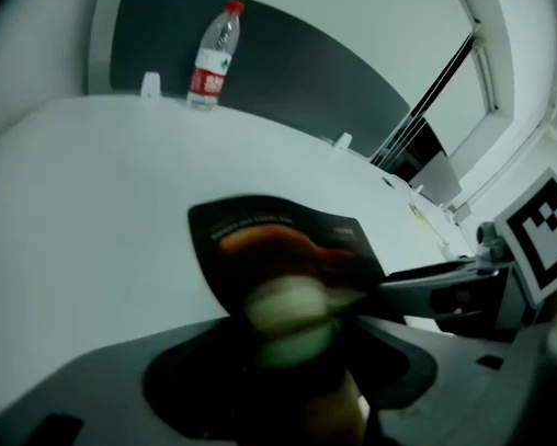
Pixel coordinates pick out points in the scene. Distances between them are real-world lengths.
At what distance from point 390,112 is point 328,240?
522 mm

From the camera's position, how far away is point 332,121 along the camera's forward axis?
0.424 meters

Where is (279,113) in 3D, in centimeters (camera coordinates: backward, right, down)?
(-39.4, -0.3, -28.8)

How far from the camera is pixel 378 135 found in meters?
0.469

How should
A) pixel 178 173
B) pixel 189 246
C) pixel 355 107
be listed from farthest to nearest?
pixel 355 107 > pixel 178 173 > pixel 189 246

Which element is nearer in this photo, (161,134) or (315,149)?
(161,134)

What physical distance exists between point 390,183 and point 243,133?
0.542 meters

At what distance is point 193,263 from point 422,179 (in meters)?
1.018

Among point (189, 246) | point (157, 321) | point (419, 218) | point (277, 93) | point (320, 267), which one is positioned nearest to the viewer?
point (157, 321)

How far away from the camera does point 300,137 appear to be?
41.0 centimetres

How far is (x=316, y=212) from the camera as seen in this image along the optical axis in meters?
0.216

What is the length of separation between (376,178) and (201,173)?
514mm

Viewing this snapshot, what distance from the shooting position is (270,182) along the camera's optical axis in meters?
0.224

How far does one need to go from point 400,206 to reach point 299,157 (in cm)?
34.7

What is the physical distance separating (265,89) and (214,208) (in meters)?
0.357

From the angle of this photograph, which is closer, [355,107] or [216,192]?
[216,192]

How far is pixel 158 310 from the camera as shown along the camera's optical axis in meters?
0.089

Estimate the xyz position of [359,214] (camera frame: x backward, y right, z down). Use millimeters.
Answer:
(-269, 141, -17)

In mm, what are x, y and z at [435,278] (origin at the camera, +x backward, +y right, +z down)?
(-88, 117, 41)

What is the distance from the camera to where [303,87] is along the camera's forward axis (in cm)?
34.3

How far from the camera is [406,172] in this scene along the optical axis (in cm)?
108.9

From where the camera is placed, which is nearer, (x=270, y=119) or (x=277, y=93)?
(x=277, y=93)

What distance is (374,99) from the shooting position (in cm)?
37.0
